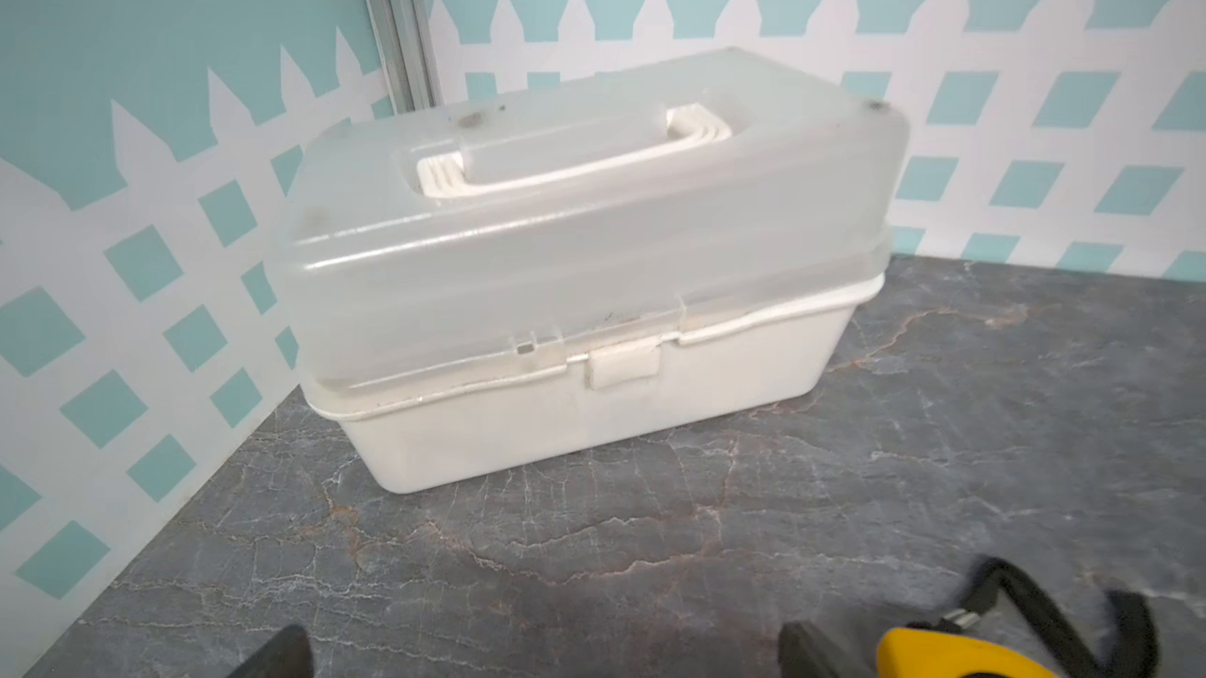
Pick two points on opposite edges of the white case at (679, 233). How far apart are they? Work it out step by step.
Real span: about 23.9 cm
Endpoints: (293, 330), (899, 178)
Span in the image = sqrt((899 - 293)^2 + (330 - 178)^2) = 625 px
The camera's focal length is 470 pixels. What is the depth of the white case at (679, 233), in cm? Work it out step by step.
Depth = focal length * real span / span in the image = 470 * 23.9 / 625 = 18.0 cm
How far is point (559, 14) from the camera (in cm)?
36.7
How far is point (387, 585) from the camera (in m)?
0.208
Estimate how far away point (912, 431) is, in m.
0.240
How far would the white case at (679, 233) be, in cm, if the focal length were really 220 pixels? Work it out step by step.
Depth = focal length * real span / span in the image = 220 * 23.9 / 625 = 8.4 cm
